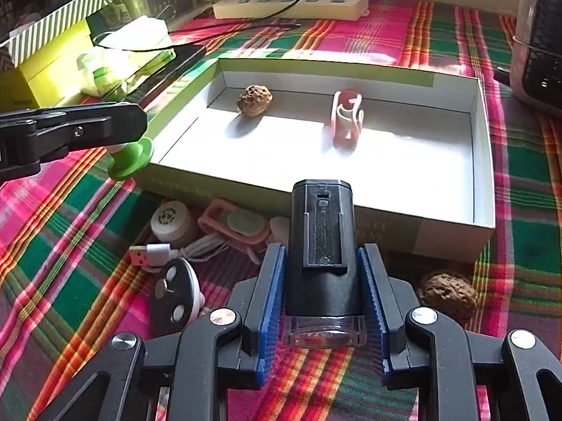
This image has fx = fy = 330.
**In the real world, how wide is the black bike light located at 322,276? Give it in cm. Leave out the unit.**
2.3

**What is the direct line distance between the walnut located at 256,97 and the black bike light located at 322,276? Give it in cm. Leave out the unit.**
19.4

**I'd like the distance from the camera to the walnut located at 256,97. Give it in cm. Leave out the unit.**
26.3

